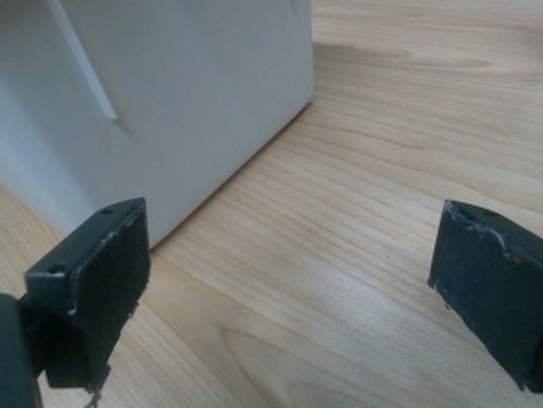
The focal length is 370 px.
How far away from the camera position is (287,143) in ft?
0.673

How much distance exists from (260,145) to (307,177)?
32 mm

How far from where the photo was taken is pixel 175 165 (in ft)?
0.490

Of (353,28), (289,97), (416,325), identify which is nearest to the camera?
(416,325)

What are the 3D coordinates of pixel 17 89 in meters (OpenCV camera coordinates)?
(-0.067, -0.030, 0.094)

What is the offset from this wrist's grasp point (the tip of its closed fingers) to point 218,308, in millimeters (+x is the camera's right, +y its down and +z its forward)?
(-24, 31, 27)

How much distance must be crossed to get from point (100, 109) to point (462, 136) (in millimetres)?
167

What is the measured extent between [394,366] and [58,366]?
3.78 inches

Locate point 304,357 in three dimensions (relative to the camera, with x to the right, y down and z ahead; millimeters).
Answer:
(11, 51, 123)

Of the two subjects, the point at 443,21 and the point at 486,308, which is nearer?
the point at 486,308

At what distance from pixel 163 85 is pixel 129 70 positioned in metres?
0.015

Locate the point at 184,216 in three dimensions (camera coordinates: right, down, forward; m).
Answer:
(-0.040, 0.006, 0.166)

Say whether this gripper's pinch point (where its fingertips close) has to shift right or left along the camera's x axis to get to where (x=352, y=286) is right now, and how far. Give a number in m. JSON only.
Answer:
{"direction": "right", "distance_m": 0.027}

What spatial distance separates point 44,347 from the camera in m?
0.064

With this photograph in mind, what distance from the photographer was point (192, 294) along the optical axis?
0.478 feet

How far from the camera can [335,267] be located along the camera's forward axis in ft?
0.477

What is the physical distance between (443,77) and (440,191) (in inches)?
3.92

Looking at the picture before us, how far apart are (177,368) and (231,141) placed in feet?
0.326

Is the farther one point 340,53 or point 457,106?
point 340,53

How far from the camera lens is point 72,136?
0.110m

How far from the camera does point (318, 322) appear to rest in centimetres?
13.1

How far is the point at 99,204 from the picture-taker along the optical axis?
0.128m

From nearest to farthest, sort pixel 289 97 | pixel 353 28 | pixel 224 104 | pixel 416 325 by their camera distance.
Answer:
pixel 416 325 → pixel 224 104 → pixel 289 97 → pixel 353 28

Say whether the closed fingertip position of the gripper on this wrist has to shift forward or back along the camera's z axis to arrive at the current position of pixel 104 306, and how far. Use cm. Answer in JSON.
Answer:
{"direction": "back", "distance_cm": 4.0}

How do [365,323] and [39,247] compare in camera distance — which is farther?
[39,247]

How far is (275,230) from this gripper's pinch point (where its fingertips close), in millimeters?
50

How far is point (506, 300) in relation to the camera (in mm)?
73
